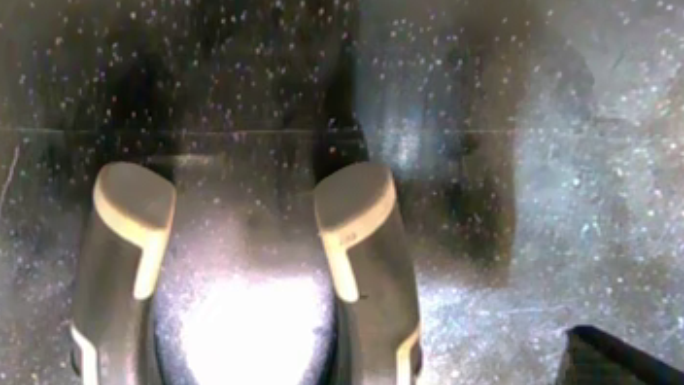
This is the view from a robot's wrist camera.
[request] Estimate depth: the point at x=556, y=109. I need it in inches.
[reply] 4.2 inches or so.
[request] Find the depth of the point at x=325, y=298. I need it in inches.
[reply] Around 4.5 inches.
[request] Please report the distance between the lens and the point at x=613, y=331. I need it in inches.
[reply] Depth: 5.1 inches.
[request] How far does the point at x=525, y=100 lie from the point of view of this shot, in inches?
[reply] Approximately 4.1 inches.
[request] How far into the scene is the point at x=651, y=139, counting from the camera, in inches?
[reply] I'd estimate 4.4 inches.
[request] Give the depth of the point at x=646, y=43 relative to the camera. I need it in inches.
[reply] It's roughly 4.1 inches from the lens.
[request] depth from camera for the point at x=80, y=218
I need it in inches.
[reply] Depth: 3.9 inches.
